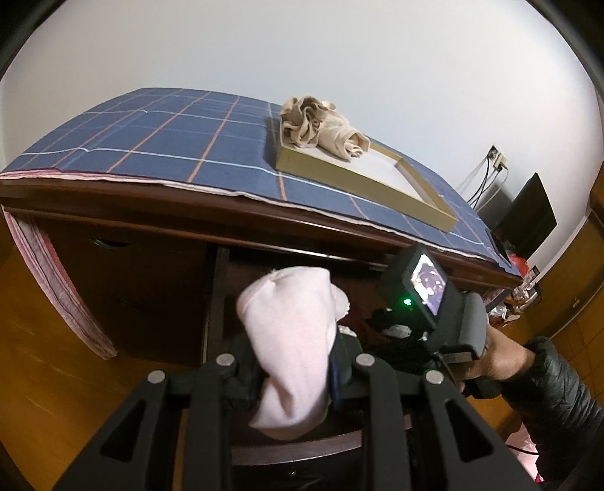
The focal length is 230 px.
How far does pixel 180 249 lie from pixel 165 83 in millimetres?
618

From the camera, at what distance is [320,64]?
506 mm

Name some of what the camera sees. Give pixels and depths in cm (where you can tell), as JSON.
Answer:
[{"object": "open drawer", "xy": [295, 445]}, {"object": "pale pink garment", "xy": [290, 340], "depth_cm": 7.6}, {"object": "checked cloth", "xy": [150, 139], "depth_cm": 21.8}, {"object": "shallow tray", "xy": [377, 181], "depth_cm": 26.3}]

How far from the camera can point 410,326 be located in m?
0.15

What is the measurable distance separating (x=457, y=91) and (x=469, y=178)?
45.1 cm

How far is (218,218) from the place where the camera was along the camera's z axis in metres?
0.19

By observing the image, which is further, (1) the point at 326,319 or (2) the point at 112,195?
(2) the point at 112,195

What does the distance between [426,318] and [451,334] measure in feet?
0.08

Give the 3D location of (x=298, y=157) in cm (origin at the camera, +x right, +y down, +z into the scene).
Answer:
(0.4, -10.7, 24.0)

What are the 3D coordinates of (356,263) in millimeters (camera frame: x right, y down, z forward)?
(73, 10, 266)

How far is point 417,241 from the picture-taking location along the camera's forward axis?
26.0 centimetres

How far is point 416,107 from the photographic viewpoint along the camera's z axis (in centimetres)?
60.6

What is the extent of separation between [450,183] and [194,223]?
1099mm

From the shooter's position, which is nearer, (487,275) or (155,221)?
(155,221)

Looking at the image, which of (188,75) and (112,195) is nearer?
(112,195)

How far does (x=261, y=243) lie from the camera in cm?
22.4

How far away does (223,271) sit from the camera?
218mm

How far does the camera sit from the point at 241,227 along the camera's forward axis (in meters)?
0.20
